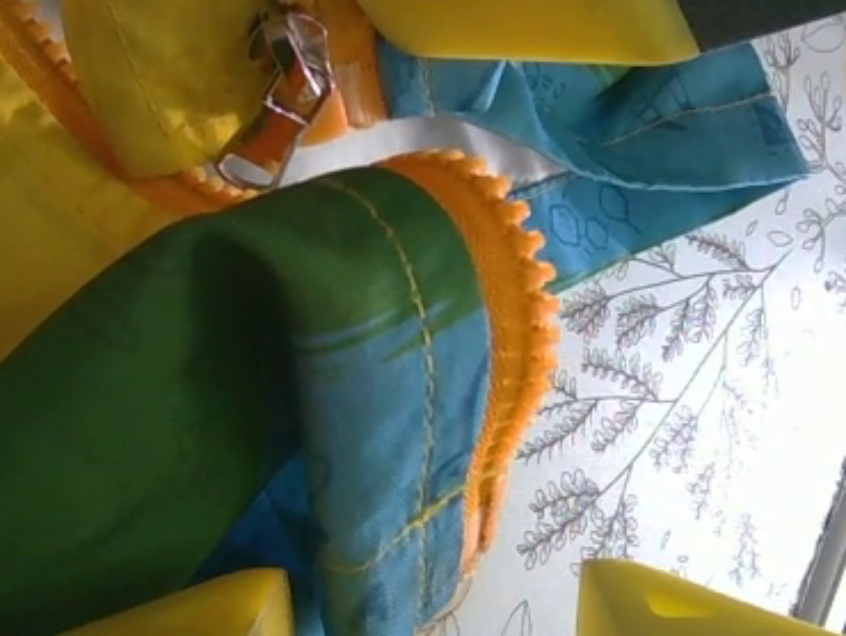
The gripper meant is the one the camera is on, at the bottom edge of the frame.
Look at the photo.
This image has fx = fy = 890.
Horizontal alignment with the zipper slider near (282, 99) requires moving which way, left or right? Use a full sentence. The zipper slider near (282, 99) is positioned to the gripper's left.
How far past the fingertips, in the pointing direction, is the zipper slider near (282, 99)? Roughly is fine. Use a full sentence. The zipper slider near (282, 99) lies ahead of the gripper tips, along the gripper axis, by 5cm.
